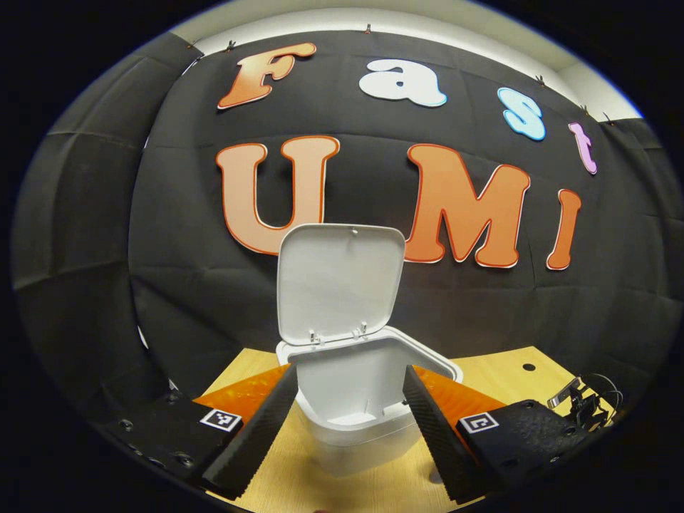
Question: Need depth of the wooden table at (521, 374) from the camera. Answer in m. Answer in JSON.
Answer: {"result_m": 0.506}

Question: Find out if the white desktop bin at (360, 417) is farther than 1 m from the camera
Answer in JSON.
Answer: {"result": false}

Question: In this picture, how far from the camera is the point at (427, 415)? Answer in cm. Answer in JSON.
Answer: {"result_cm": 8.0}

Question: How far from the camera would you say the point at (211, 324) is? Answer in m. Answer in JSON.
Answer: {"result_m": 0.642}

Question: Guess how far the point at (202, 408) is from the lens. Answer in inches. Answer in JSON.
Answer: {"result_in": 2.5}

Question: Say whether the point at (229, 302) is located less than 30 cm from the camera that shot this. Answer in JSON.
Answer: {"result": false}

